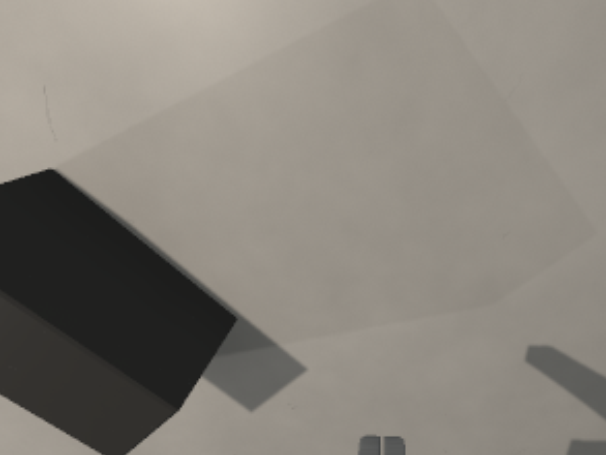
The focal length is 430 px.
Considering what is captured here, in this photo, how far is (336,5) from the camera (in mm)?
192

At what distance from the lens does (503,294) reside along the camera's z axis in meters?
0.217

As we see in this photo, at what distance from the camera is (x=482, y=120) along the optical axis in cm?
19.1

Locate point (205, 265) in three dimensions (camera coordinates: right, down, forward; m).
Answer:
(-0.051, 0.023, 0.249)

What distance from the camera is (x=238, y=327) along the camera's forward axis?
260mm

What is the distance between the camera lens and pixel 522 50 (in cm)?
17.9

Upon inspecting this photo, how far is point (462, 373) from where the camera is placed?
0.240m

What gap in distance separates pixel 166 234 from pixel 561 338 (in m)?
0.228

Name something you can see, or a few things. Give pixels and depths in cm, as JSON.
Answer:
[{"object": "block", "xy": [48, 307], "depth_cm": 18.8}]

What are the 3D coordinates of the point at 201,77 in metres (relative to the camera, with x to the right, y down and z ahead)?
(-0.042, -0.064, 0.215)

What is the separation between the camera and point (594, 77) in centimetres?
17.5

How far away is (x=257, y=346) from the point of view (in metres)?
0.263
